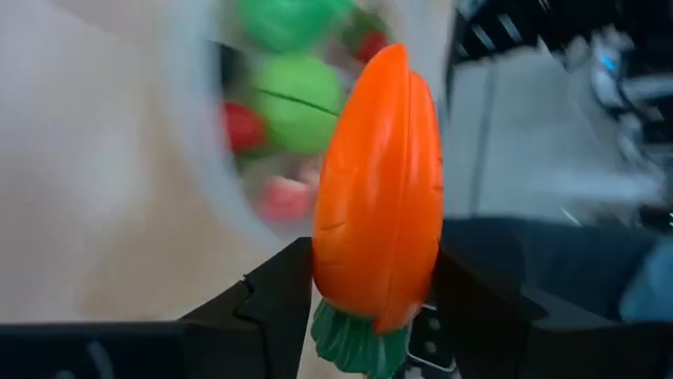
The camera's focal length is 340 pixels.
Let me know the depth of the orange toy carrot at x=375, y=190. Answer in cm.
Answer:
8.5 cm
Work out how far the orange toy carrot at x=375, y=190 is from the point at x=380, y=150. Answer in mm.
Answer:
10 mm
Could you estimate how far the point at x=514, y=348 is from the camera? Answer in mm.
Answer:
62 mm
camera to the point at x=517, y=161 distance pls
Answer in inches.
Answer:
96.9 in
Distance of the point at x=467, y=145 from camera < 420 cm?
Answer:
yes
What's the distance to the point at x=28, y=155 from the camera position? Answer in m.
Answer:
0.161 m
